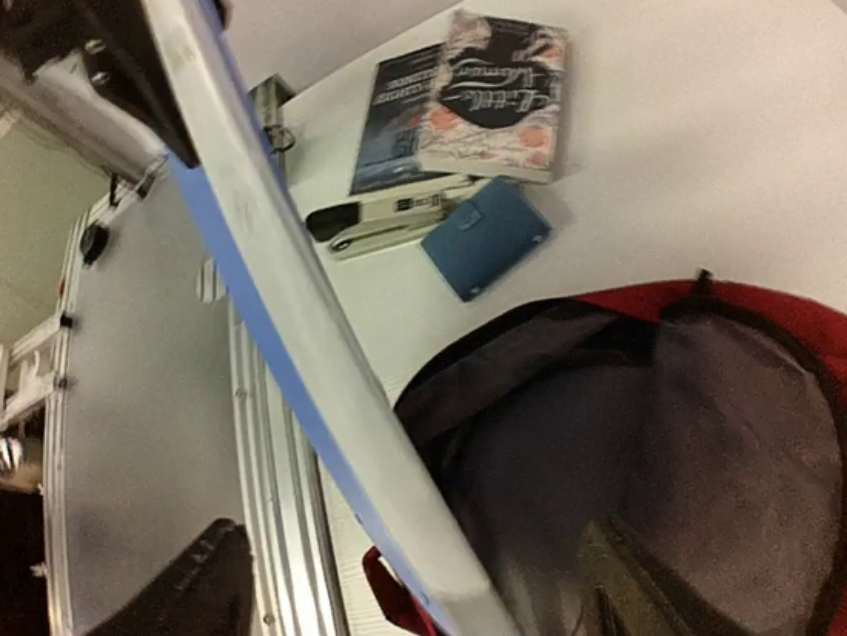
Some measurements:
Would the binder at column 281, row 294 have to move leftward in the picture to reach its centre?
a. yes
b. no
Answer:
b. no
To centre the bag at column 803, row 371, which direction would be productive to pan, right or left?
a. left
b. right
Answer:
b. right
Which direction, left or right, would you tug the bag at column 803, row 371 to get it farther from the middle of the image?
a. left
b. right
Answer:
b. right
